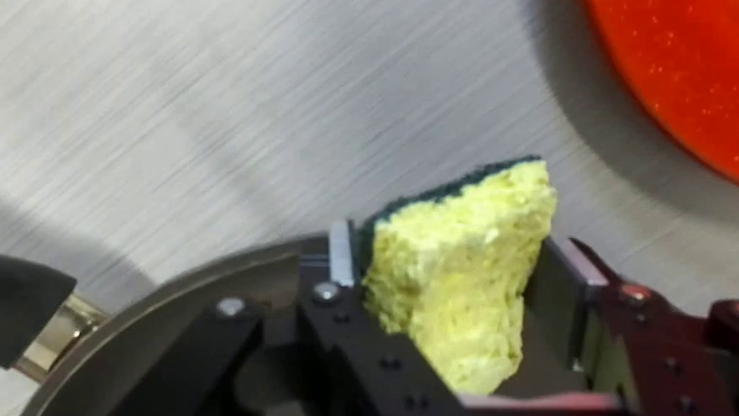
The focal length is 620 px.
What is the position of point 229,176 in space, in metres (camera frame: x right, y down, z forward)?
(-0.056, -0.013, 0.242)

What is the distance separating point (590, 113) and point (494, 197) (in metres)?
0.110

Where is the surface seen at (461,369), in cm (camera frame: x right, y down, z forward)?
(2.2, 3.9, 15.3)

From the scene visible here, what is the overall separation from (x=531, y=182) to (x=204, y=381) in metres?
0.092

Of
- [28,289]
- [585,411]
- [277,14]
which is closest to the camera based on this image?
[585,411]

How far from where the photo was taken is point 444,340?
0.151 metres

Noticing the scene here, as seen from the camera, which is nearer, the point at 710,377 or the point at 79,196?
the point at 710,377

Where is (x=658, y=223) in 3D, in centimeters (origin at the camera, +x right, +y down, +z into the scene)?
(11.6, 0.6, 25.8)

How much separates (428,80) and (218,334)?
0.150 metres

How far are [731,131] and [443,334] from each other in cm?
14.6

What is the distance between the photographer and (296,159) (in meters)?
0.241

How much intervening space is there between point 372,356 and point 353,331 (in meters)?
0.013

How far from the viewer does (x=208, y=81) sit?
0.229 metres

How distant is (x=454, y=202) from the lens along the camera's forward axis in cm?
14.9

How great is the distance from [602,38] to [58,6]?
19.3 centimetres

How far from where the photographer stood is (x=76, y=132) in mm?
234

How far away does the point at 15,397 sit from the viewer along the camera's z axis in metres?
0.273

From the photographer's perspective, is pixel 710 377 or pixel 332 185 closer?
pixel 710 377

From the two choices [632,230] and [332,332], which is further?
[632,230]

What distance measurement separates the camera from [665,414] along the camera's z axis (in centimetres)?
8.6

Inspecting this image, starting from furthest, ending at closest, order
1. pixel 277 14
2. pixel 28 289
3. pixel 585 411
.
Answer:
pixel 277 14 > pixel 28 289 > pixel 585 411

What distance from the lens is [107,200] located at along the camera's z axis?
0.243 m

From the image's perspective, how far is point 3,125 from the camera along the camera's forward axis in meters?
0.232
